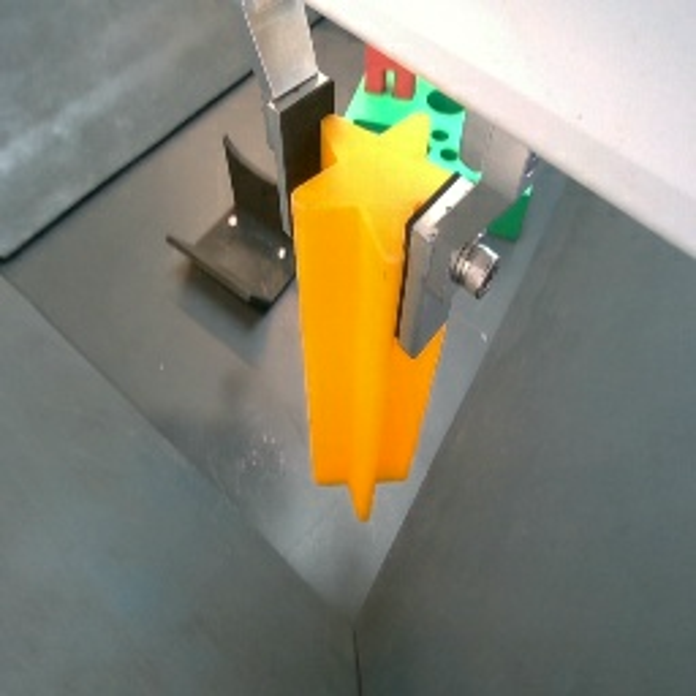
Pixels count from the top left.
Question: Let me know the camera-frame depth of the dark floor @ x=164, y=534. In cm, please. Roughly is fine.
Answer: approx. 28cm

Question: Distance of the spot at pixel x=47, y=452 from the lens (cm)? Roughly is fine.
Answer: approx. 29cm

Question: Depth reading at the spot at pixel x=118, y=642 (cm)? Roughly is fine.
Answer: approx. 21cm

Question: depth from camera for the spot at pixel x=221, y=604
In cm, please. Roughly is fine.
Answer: approx. 26cm

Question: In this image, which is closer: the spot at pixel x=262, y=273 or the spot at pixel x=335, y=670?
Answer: the spot at pixel x=335, y=670

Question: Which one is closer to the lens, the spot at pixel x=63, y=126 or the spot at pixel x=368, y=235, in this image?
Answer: the spot at pixel x=368, y=235

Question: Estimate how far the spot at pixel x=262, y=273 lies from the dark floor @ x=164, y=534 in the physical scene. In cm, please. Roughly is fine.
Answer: approx. 24cm

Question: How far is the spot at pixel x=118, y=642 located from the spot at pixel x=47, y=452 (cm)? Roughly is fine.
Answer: approx. 13cm

